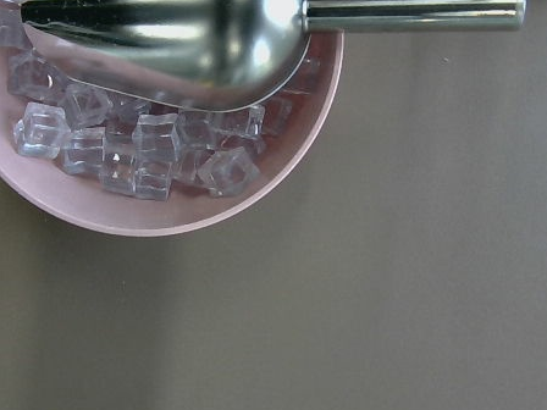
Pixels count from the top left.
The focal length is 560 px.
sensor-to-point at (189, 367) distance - 380 mm.
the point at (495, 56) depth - 379 mm.
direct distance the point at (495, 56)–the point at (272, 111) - 163 mm.
